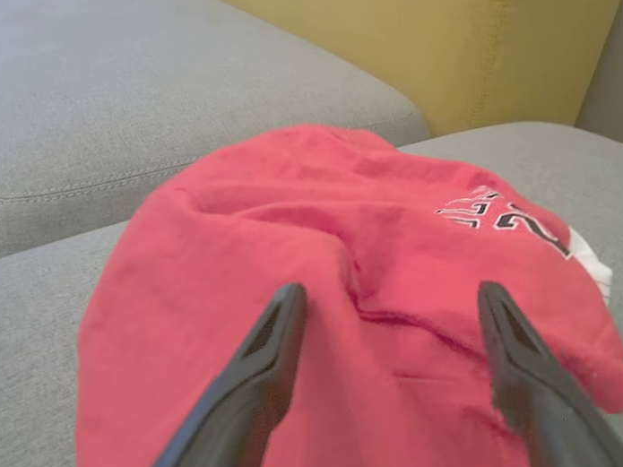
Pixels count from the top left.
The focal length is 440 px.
- How far away from the viewer does the spot at <591, 136> sit?
- 0.491 m
- Does the spot at <43, 273> or the spot at <211, 313> sit farther from the camera?
- the spot at <43, 273>
- Give me the depth of the spot at <540, 120>.
- 0.671 m
- the depth at the spot at <481, 208>?
- 0.176 m
- Next, the distance between the spot at <211, 313> and the spot at <589, 66>.
- 0.796 m
- Tell me the distance from the viewpoint to the spot at <158, 82>.
- 0.577 m
- Could you estimate how far the spot at <589, 66> is from the camera?
- 0.676 m
- Determine the distance from the spot at <43, 273> to the spot at <540, 120>.
- 0.685 m
